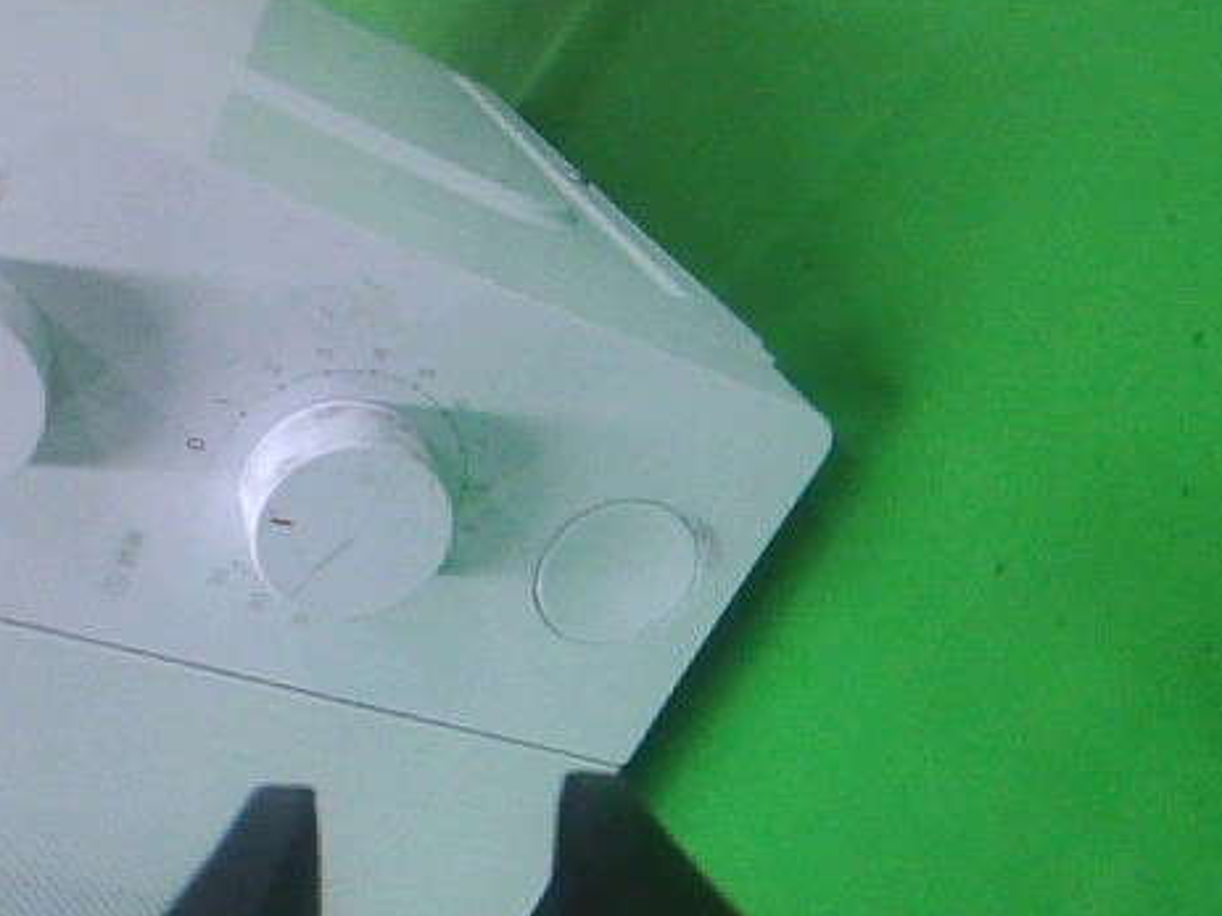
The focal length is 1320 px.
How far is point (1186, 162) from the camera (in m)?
0.225
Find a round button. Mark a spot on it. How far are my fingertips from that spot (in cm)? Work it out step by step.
Where the fingertips would meet: at (419, 874), depth ≈ 12.0 cm
Round button: at (618, 566), depth ≈ 26.3 cm
Ahead = object depth − fingertip depth = 26.3 − 12.0 = 14.3 cm
Right of the fingertips ≈ 4.0 cm
Down from the fingertips ≈ -2.4 cm
Distance = √(ahead² + right² + down²) = √(14.3² + 4.0² + (-2.4)²) = 15.0 cm
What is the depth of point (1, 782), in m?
0.264
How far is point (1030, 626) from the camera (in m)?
0.224
